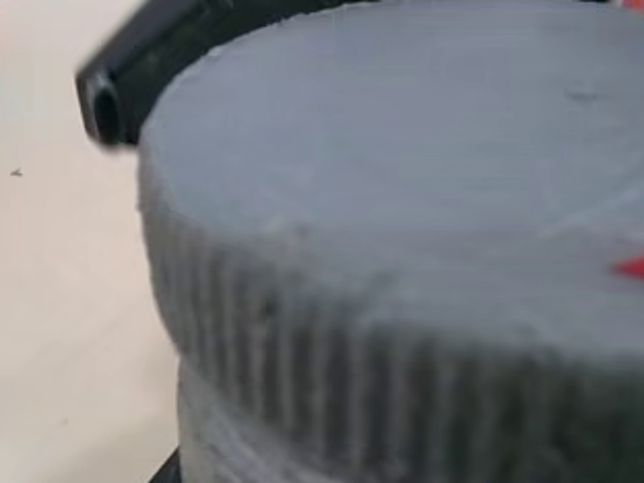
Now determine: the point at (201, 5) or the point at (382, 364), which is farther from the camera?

the point at (201, 5)

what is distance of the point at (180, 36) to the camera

7.8 cm

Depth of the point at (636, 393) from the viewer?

4.8 cm

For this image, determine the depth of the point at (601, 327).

4.8 cm

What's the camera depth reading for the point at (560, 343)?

4.8 cm

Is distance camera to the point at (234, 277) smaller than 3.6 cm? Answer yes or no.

no

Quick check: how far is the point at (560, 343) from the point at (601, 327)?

0.3 cm

